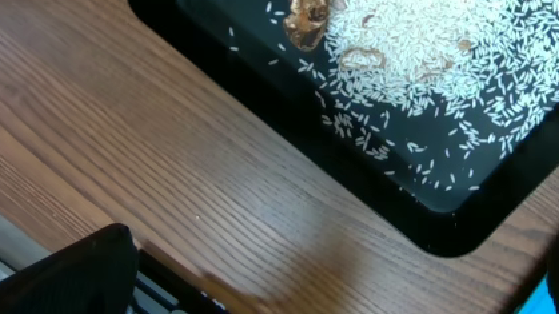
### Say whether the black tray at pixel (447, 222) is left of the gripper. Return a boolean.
false

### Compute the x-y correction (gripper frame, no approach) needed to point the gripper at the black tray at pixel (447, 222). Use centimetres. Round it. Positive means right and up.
7, -13

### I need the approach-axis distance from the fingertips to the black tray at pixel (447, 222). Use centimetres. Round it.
15

